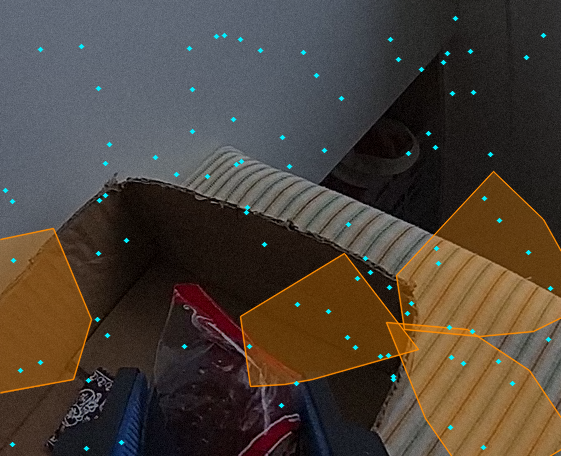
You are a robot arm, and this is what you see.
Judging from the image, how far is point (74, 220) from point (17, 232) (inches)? 2.0
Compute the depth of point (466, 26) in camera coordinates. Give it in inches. 22.1
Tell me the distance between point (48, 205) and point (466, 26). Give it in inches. 20.5
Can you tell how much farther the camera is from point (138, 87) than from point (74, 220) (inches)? 2.0
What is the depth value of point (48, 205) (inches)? 10.5
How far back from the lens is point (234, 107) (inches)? 13.9
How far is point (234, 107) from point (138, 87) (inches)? 3.3
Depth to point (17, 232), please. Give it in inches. 10.1
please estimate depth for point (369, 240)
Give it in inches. 10.4
